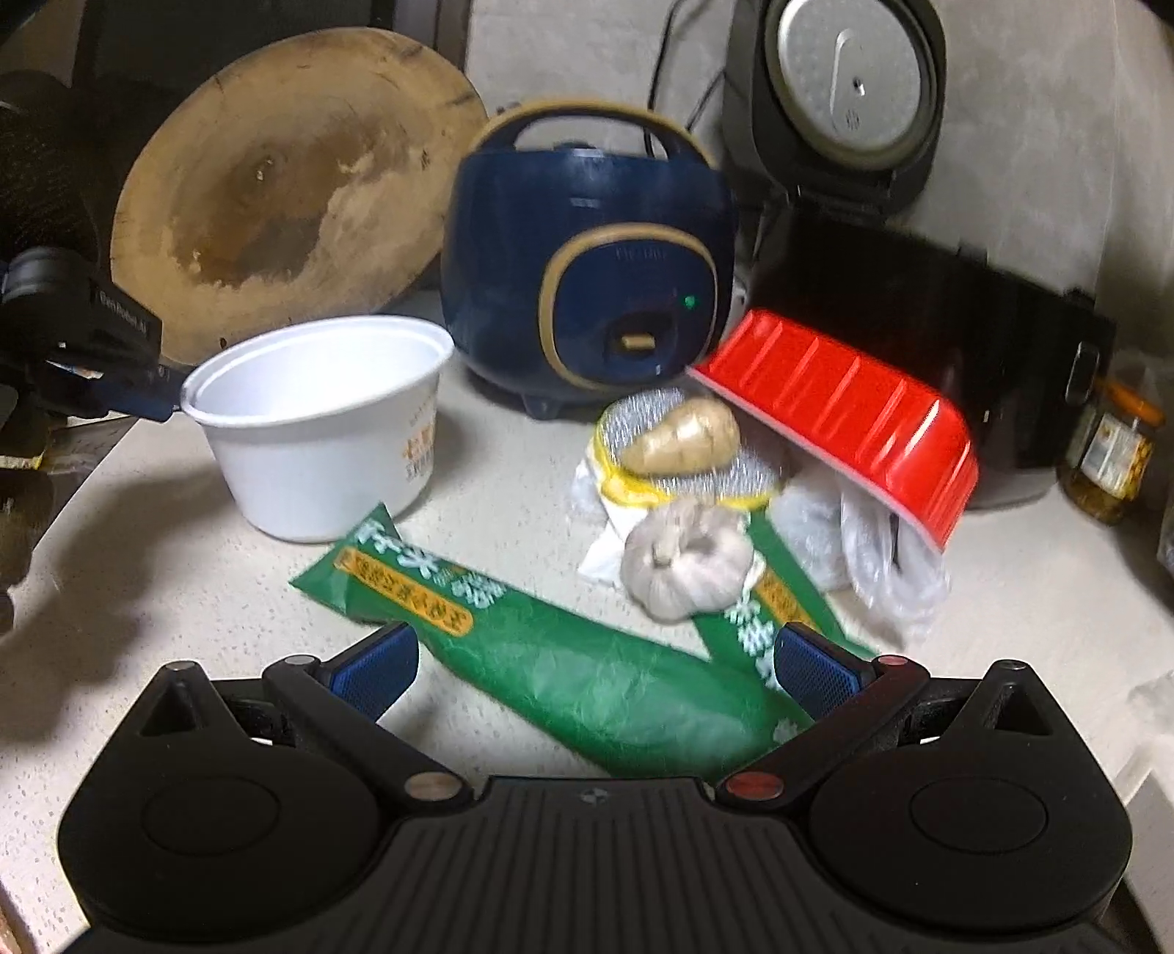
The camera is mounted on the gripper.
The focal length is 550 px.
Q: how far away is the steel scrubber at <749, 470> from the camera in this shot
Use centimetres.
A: 27 centimetres
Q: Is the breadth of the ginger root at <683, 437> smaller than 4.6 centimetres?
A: yes
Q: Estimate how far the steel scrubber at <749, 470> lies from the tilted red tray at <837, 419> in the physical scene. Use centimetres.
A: 6 centimetres
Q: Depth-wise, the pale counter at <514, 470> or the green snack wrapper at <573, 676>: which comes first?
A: the green snack wrapper
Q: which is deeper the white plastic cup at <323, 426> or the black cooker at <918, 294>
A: the black cooker
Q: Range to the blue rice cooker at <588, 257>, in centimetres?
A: 29 centimetres
